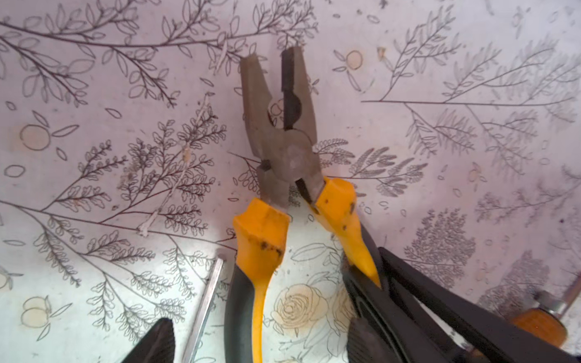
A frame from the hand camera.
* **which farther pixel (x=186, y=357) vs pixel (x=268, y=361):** pixel (x=268, y=361)
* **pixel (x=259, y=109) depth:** 0.107 meters
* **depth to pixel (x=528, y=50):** 0.176 meters
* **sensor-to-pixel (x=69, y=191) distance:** 0.099 meters
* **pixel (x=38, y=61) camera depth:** 0.087 meters
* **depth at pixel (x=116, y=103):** 0.099 meters
